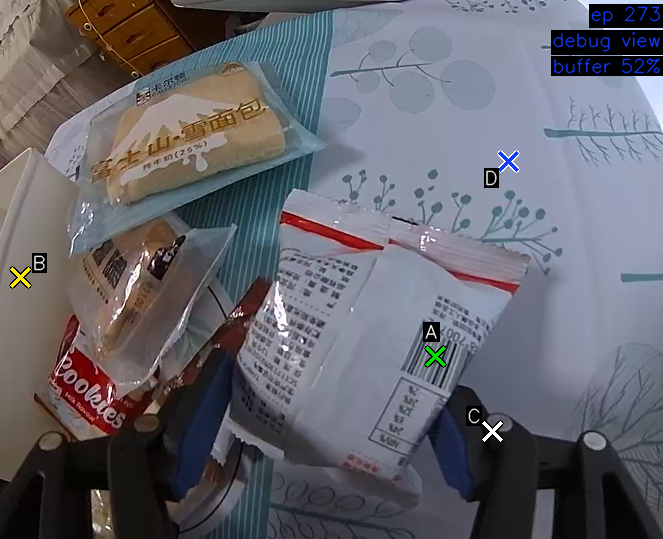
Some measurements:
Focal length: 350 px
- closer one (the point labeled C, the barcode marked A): point labeled C
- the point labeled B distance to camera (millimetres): 162
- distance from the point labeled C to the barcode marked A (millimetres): 28
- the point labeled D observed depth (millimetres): 158
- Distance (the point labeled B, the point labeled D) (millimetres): 301
